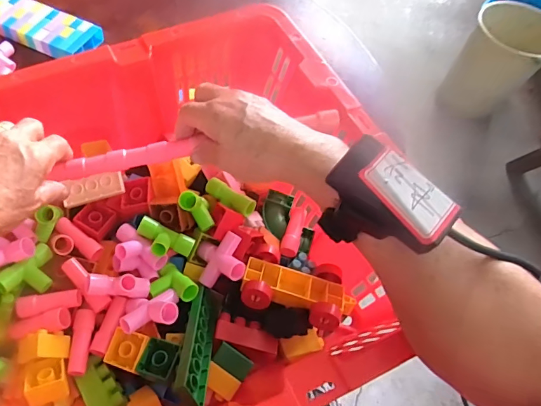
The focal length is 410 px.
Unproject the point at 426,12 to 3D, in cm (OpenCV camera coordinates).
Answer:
(51.3, -65.0, 158.2)

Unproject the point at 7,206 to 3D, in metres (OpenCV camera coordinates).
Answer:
(-0.188, 0.002, 0.267)

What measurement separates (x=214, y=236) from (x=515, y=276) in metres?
0.241

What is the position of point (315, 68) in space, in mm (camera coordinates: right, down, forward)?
(37, -123, 402)

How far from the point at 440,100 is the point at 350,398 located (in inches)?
35.64

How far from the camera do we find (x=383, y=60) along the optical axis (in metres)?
1.464

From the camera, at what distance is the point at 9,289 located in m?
0.331

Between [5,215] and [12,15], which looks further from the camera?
[12,15]

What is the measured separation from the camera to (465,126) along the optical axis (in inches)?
51.39

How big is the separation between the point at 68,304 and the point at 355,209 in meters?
0.257

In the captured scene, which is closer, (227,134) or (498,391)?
(498,391)

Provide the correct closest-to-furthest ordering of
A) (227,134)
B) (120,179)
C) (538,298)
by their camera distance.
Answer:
(538,298), (227,134), (120,179)

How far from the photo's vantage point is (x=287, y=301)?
0.393 meters

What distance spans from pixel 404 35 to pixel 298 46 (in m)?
1.278

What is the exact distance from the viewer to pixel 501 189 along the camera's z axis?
122.3 centimetres

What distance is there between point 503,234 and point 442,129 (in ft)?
1.036

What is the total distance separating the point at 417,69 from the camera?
57.96 inches

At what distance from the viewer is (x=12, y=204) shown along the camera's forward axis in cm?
27.1

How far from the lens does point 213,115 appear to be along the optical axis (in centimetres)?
31.6

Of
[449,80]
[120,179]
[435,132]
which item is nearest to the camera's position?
[120,179]

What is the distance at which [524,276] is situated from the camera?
10.28 inches

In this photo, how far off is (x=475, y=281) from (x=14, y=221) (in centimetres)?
30.6
